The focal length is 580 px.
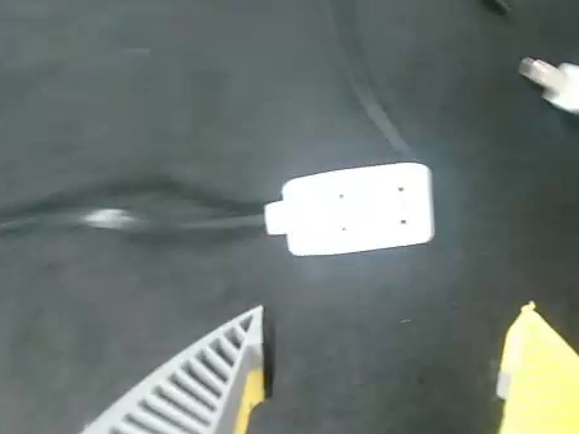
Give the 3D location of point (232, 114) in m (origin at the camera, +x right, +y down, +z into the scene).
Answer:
(-0.022, -0.039, 0.225)

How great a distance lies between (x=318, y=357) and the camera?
0.233 m

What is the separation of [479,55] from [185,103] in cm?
11.4

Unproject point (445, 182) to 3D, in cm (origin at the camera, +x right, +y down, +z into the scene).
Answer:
(6.1, -1.3, 22.7)

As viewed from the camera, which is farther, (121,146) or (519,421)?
(121,146)

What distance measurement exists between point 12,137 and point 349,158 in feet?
0.423

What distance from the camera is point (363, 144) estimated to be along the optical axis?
0.740ft

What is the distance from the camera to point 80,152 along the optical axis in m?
0.226

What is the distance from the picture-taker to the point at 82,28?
22.3 cm

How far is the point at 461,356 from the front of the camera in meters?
0.232

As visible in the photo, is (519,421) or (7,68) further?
(7,68)

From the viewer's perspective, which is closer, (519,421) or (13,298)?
(519,421)

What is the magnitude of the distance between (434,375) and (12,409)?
0.171m

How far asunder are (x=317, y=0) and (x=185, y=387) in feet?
0.547

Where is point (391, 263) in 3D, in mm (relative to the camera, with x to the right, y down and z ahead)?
(40, 18, 229)

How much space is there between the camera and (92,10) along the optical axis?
223 mm

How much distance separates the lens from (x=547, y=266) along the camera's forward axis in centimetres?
22.9

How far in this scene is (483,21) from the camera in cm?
22.3

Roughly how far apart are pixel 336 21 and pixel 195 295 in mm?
119

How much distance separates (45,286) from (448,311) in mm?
160

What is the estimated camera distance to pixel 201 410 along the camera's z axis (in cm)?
9.5
